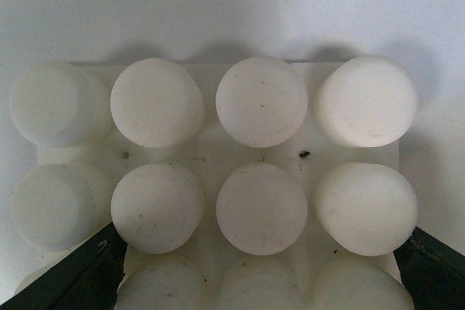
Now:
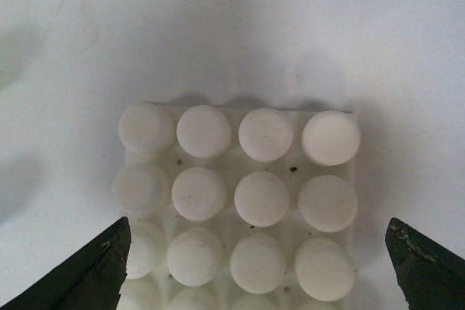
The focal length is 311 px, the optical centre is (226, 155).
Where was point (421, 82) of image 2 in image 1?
out of view
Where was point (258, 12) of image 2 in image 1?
out of view
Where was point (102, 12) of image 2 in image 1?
out of view
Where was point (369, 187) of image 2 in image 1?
[418, 173]
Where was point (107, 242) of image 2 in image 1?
on the gripper
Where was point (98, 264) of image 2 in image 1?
on the gripper
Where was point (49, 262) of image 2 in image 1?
out of view
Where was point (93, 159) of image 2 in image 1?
out of view
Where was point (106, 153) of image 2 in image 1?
[8, 147]
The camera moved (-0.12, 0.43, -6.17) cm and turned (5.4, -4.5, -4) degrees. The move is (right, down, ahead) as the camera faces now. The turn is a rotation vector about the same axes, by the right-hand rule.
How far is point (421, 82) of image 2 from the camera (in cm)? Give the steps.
Match in image 1: out of view, so can't triangulate
Depth by eye ≈ 16.3 cm
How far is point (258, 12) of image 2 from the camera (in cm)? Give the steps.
Match in image 1: out of view, so can't triangulate
Depth by eye ≈ 17.8 cm
